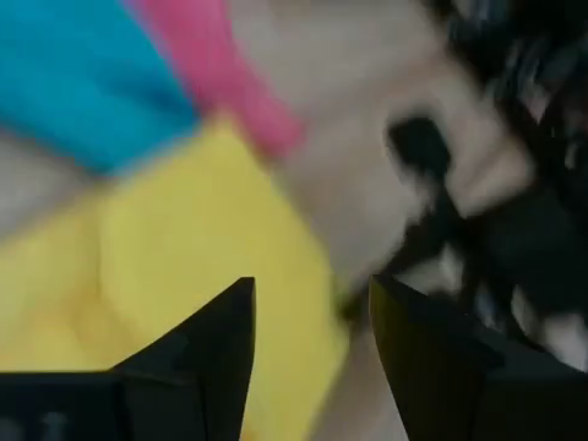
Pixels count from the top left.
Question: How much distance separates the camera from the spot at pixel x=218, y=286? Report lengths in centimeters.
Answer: 21.9

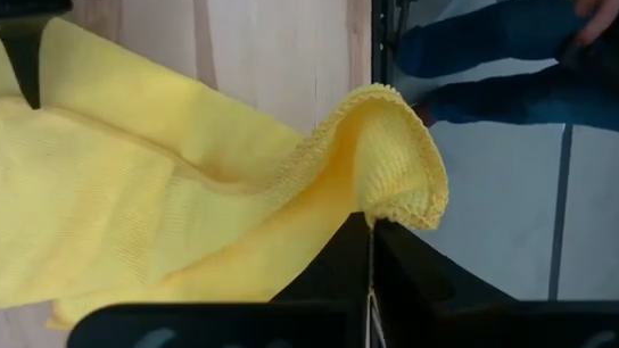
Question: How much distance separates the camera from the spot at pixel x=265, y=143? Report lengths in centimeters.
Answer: 28.9

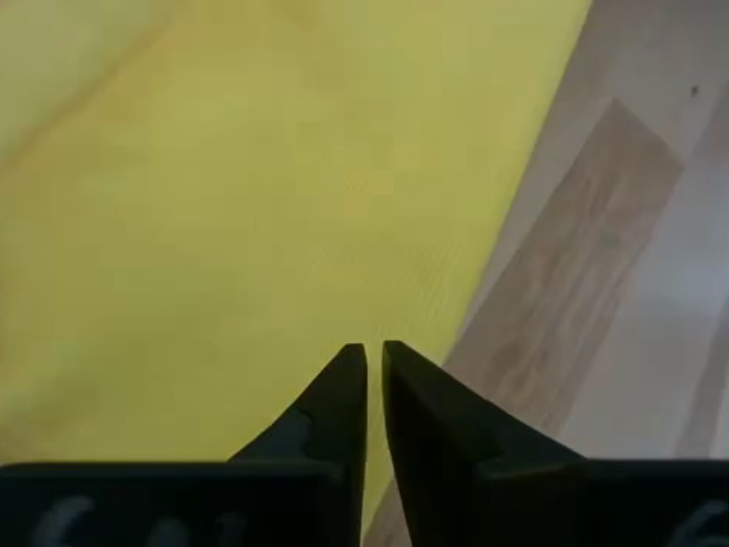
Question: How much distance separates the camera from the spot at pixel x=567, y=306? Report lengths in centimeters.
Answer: 18.6

